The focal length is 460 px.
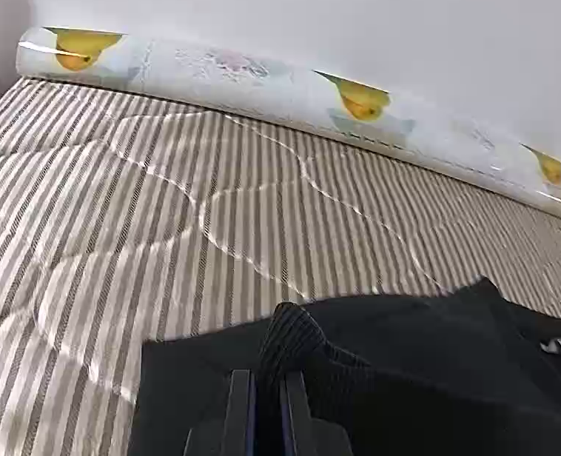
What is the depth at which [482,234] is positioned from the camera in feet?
1.180

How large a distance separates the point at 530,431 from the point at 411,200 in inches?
8.80

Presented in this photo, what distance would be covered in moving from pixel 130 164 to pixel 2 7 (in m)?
0.219

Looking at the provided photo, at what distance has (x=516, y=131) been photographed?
1.495 feet

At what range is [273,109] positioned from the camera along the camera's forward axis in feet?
1.200

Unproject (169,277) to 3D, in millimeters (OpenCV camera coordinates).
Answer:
(-58, 25, 229)

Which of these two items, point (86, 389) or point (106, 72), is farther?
point (106, 72)

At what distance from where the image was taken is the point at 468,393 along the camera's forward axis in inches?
7.17

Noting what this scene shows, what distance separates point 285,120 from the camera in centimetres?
37.3

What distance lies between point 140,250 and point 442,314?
0.546ft

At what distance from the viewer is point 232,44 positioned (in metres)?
0.386

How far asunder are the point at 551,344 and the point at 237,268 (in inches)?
7.88

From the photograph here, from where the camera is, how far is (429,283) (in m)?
0.290

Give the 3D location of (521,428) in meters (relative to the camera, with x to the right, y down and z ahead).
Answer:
(0.111, 0.089, 0.169)

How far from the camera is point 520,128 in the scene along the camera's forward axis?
0.453 meters

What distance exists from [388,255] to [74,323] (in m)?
0.202

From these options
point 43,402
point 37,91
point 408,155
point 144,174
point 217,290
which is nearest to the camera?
point 43,402

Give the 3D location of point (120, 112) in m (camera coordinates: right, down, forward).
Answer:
(-0.125, -0.093, 0.331)

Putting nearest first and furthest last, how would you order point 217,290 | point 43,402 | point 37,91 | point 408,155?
1. point 43,402
2. point 217,290
3. point 37,91
4. point 408,155

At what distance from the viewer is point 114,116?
32.6 centimetres

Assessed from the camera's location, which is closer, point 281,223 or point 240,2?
point 281,223

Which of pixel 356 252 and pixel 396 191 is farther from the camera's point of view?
pixel 396 191

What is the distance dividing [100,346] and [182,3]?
0.305 meters
